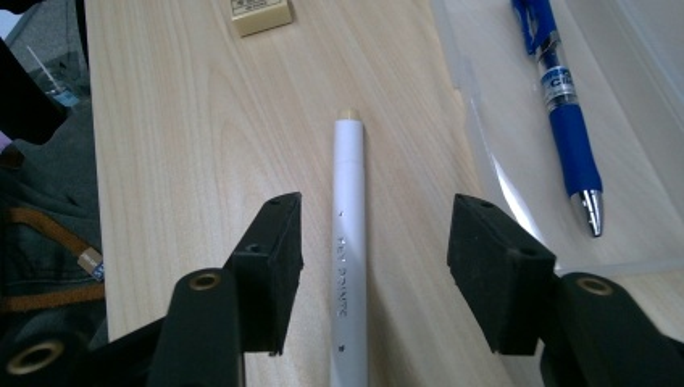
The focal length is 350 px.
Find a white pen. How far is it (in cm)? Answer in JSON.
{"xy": [349, 242], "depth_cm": 13.0}
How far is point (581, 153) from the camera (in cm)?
13.3
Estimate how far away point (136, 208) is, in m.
0.16
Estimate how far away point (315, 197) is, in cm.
15.3
